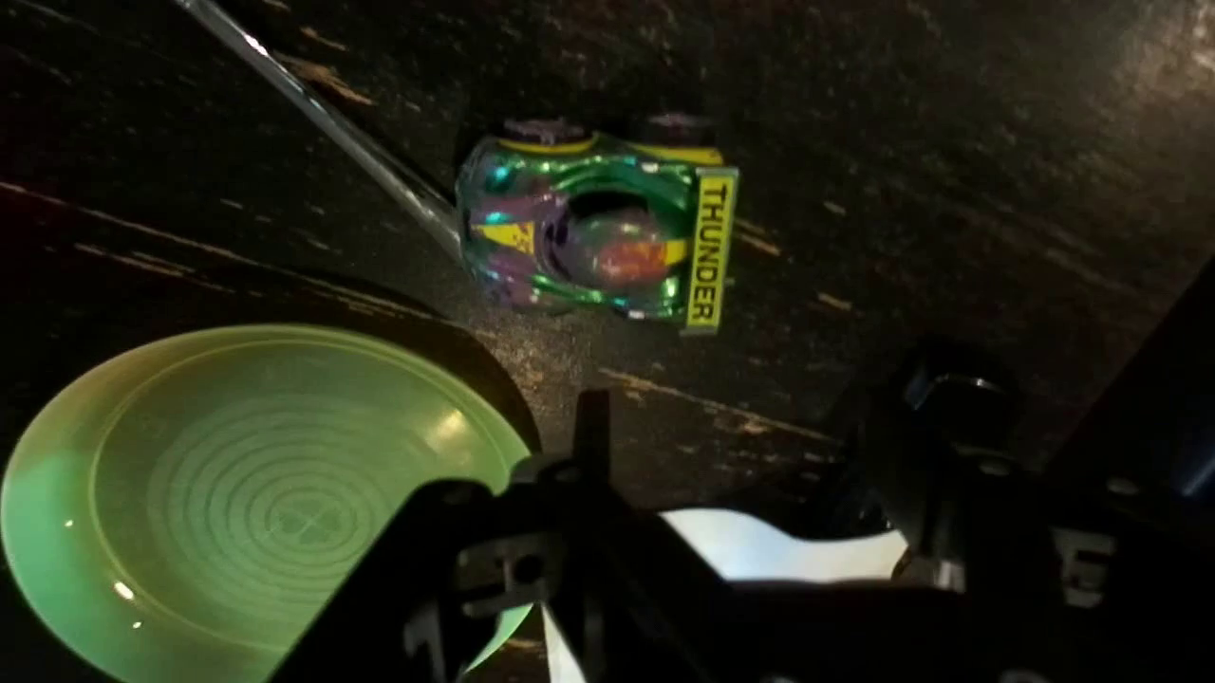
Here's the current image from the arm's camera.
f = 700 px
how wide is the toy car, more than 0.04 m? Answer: yes
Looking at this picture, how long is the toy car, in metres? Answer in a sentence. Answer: It's 0.081 m long.
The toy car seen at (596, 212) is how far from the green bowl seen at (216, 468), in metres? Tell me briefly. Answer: Approximately 0.177 m.
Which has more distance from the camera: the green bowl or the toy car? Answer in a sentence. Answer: I think the green bowl.
